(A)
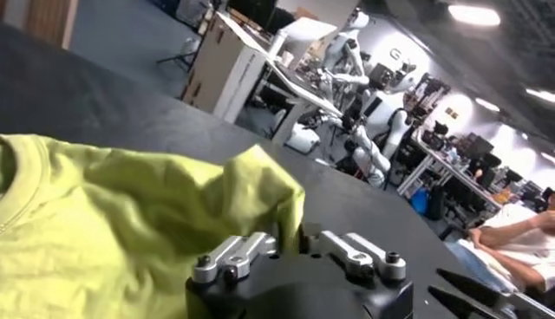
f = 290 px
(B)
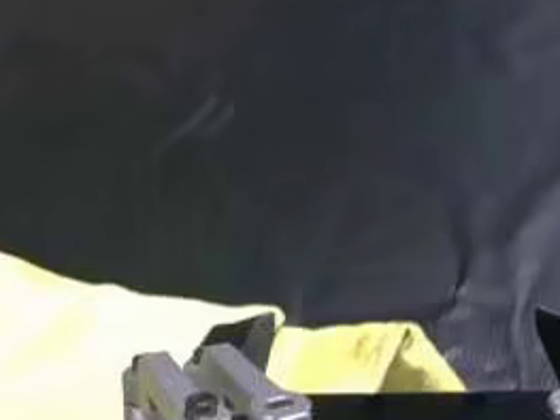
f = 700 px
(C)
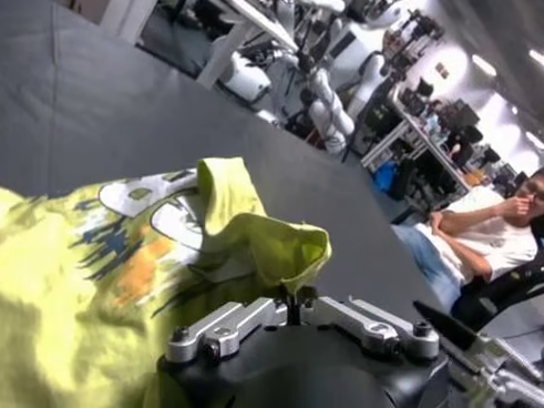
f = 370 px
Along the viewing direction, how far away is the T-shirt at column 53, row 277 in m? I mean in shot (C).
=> 0.221m
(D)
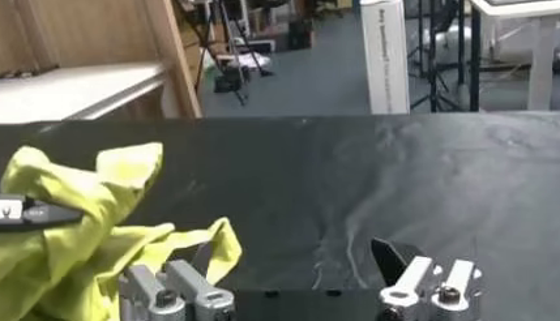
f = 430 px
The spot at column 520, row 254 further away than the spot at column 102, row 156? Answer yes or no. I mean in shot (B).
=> no
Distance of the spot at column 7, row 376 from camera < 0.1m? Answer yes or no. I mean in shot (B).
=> no
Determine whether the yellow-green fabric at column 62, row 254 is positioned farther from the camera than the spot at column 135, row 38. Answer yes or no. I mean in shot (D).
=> no
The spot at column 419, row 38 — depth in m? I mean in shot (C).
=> 2.278m
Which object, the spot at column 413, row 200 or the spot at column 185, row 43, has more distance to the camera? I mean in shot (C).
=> the spot at column 413, row 200
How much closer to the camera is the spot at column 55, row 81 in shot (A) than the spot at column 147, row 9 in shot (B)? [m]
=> 0.158m
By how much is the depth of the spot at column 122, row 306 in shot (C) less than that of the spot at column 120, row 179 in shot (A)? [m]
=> 0.046m
